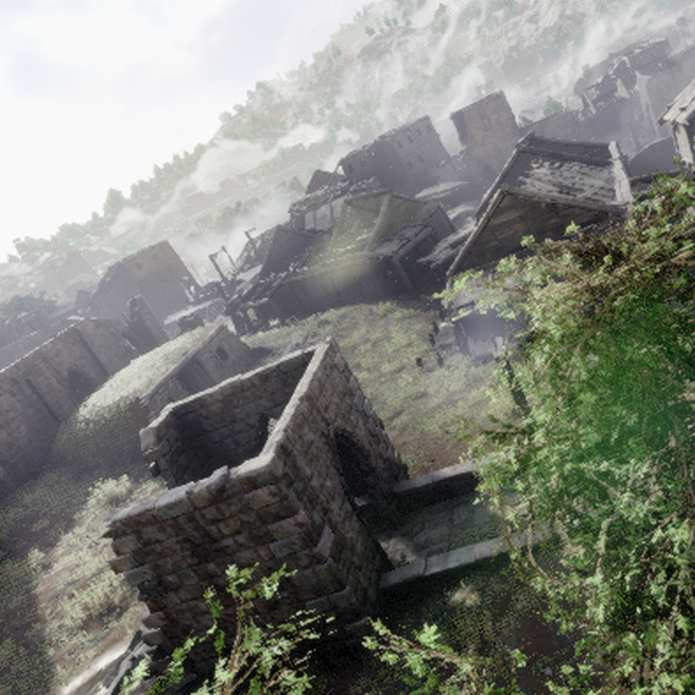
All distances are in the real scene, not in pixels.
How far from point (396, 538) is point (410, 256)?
87.1 ft

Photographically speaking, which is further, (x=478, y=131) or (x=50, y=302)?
(x=50, y=302)

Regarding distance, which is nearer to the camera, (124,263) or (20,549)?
(20,549)

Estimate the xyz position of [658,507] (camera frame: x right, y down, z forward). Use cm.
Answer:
(185, 93, 329)

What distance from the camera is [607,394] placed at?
3.58 metres

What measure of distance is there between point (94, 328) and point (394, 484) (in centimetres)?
2687

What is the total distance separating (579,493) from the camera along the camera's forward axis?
3.98 metres

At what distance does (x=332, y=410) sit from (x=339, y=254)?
27919 mm

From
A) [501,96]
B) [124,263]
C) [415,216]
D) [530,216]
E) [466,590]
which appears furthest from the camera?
[124,263]

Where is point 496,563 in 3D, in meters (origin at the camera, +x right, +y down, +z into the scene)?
(3.37, 4.72, 12.80)

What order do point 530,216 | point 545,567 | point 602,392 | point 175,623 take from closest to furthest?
1. point 602,392
2. point 545,567
3. point 175,623
4. point 530,216

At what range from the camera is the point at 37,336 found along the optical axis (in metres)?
50.3

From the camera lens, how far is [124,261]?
7717cm

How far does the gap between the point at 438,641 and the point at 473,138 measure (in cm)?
5202

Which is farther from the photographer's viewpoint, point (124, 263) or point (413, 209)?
point (124, 263)

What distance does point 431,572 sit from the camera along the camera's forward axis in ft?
44.0

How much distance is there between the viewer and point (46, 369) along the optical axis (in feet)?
109

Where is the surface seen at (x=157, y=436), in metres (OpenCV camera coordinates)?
(-5.37, 2.47, 17.38)

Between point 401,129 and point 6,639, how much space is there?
201ft

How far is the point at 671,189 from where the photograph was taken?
505cm

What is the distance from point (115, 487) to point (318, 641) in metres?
15.7

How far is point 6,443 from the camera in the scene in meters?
30.4

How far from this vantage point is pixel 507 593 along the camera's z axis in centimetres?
1188
